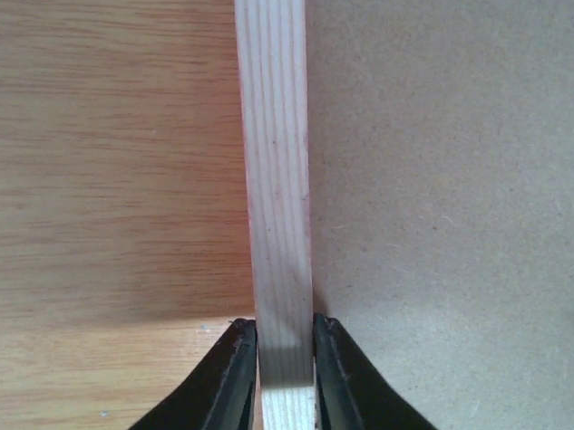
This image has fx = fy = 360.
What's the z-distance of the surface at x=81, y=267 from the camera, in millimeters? Approx. 98 millimeters
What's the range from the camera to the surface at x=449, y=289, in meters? Approx. 0.114 meters
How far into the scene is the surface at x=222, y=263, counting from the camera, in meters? Approx. 0.103 meters
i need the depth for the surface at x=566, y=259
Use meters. Approx. 0.120 meters
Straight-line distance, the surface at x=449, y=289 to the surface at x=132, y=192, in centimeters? Approx. 10.0 centimeters
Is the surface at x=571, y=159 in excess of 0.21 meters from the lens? No
